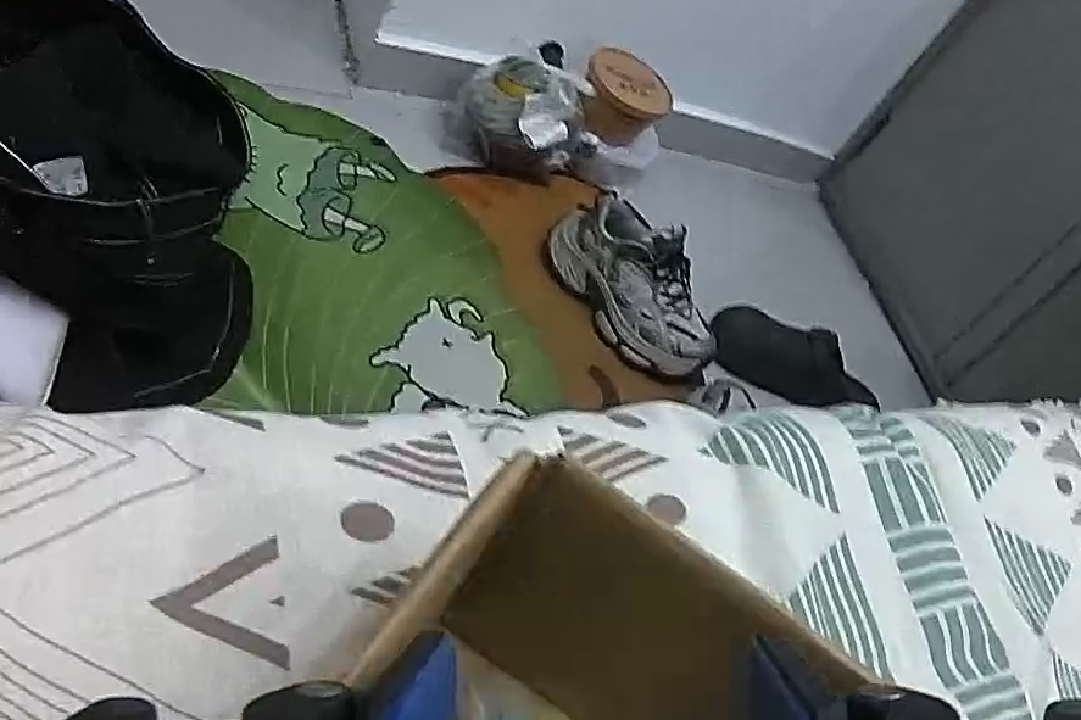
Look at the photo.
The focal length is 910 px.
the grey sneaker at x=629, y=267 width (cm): 13.6
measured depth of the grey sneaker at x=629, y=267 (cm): 105.8
